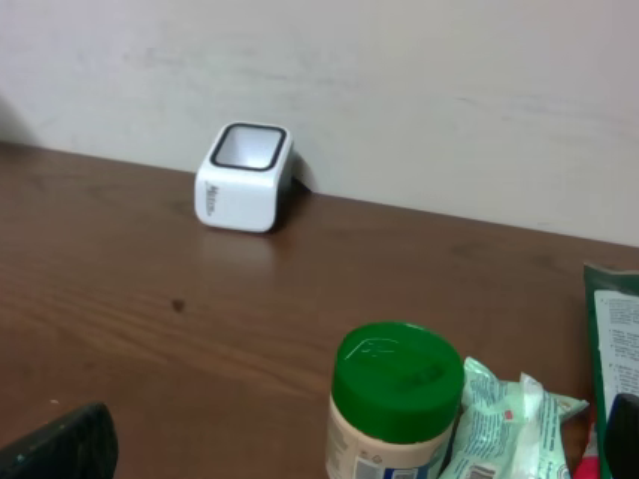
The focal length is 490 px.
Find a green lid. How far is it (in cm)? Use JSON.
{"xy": [399, 372], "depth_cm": 23.5}
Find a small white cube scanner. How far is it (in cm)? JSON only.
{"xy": [244, 176], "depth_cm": 50.3}
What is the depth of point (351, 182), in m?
0.62
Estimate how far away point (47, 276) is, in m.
0.43
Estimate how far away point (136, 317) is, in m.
0.39
